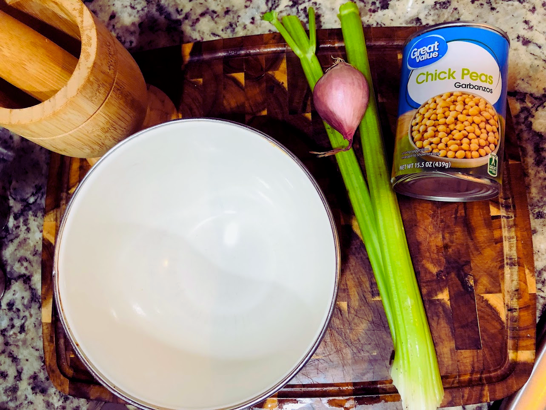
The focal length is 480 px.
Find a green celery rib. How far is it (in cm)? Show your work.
Position in the image: (336, 140)
Edges: (290, 15), (393, 333)
Span in the image = √((393 - 290)² + (333 - 15)²) = 334 px
Actual span ≈ 25.7 cm
Distance from the camera = focal length · actual span / span in the image = 480 · 25.7 / 334 = 36.9 cm
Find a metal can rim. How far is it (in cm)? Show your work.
Position in the image: (458, 24)
Edges: (408, 38), (505, 31)
Span in the image = √((505 - 408)² + (38 - 31)²) = 97 px
Actual span ≈ 6.5 cm
Distance from the camera = focal length · actual span / span in the image = 480 · 6.5 / 97 = 32.2 cm
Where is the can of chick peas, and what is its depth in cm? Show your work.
Position in the image: (451, 113)
Edges: (441, 200), (463, 21)
Span in the image = √((463 - 441)² + (200 - 21)²) = 180 px
Actual span ≈ 12.0 cm
Distance from the camera = focal length · actual span / span in the image = 480 · 12.0 / 180 = 32.0 cm
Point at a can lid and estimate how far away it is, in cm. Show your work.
Position in the image: (446, 186)
Edges: (393, 184), (499, 189)
Span in the image = √((499 - 393)² + (189 - 184)²) = 106 px
Actual span ≈ 7.8 cm
Distance from the camera = focal length · actual span / span in the image = 480 · 7.8 / 106 = 35.3 cm
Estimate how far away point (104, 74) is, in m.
0.304
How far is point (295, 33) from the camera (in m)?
0.391
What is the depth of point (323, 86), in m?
0.363
